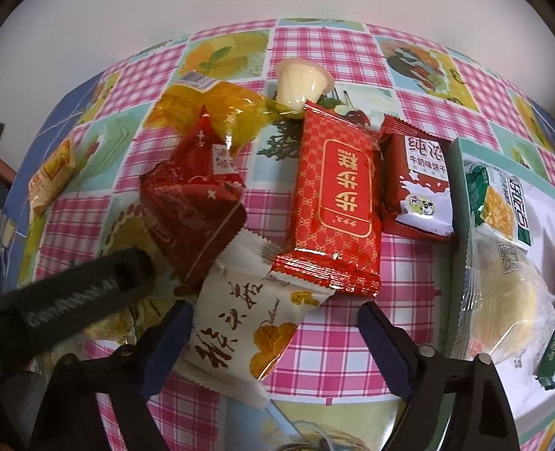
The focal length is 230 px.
Query: In this picture, how far from the camera is the jelly cup located at (x=302, y=81)? Report lengths in centimeters. Roughly is fine. Just the number.
Result: 14
Query: distance camera the dark red packet located at (x=195, y=207)
Report lengths in centimeters. Roughly is fine. Just the number.
Result: 9
Query: Not the pixel distance, the real one: how far is the red patterned bar located at (x=337, y=199) from the milk biscuit packet located at (x=416, y=184)? Report lengths in centimeters. Roughly is fine. Just the number.
Result: 5
Query: Depth of the pale green tray located at (x=458, y=162) from the viewer? Report lengths in centimeters. Roughly is fine. Just the number.
Result: 11
